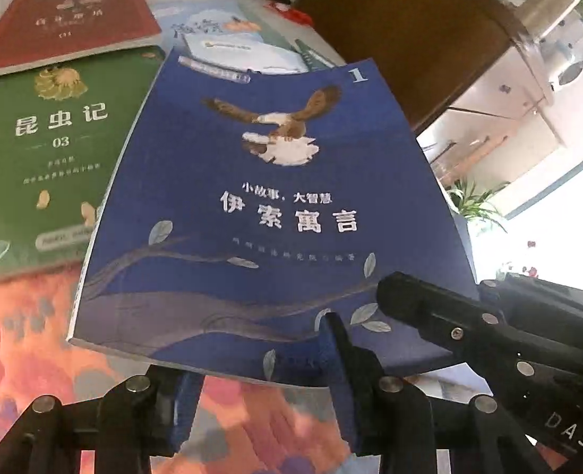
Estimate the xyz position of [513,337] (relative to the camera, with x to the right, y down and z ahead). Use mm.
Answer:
(71, 31, 82)

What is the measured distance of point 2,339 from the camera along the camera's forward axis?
0.347ft

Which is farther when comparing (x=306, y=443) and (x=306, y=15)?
(x=306, y=15)

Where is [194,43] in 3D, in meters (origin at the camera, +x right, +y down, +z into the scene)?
(-0.080, -0.167, 0.236)

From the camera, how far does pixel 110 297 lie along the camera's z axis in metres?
0.084

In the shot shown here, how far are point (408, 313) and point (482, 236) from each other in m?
1.735

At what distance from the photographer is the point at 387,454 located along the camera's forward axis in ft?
0.179

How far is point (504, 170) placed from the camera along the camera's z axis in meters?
1.398

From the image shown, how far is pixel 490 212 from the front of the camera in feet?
4.870

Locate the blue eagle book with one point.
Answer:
(268,213)

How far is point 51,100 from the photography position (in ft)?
0.543

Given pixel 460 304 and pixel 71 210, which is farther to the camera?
pixel 71 210

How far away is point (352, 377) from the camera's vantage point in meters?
0.080

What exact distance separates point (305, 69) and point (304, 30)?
208 mm

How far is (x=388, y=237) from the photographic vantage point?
147 millimetres

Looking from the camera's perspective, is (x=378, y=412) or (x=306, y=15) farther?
(x=306, y=15)

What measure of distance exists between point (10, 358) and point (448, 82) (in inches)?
20.79

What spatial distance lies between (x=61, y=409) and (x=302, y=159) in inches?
5.90
